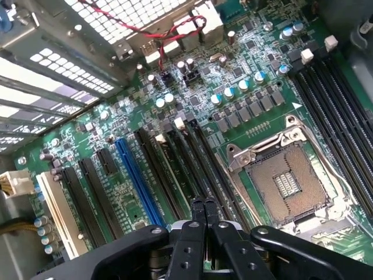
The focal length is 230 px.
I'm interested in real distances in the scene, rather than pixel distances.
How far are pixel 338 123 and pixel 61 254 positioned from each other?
0.916 feet

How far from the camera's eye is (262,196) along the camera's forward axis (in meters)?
0.194

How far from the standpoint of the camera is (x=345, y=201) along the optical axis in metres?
0.185

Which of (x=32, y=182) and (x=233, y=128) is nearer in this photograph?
(x=233, y=128)

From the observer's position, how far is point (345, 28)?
6.94 inches

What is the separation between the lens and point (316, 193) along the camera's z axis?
18.8 cm

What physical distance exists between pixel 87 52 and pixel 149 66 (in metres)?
0.068

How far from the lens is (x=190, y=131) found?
0.205 m

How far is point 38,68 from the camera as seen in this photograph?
137 mm

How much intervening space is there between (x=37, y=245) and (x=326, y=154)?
27.7 cm

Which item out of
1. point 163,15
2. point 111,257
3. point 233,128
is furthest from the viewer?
point 233,128

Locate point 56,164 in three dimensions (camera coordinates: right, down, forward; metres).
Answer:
(-0.128, 0.022, 0.224)

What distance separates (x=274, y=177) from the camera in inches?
7.62

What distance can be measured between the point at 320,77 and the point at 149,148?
15.8 centimetres

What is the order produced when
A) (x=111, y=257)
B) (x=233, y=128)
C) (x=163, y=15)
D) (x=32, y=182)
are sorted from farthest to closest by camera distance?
(x=32, y=182) > (x=233, y=128) > (x=163, y=15) > (x=111, y=257)

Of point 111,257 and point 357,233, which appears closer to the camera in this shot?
point 111,257

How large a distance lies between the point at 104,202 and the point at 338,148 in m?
0.208

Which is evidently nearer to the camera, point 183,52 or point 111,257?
point 111,257

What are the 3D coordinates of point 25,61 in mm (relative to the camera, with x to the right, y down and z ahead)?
(-89, -45, 126)

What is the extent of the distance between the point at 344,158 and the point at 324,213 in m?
0.048

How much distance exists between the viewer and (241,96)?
202mm

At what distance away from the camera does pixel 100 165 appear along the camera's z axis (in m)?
0.220

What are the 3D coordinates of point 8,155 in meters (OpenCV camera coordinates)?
(-0.182, 0.013, 0.232)
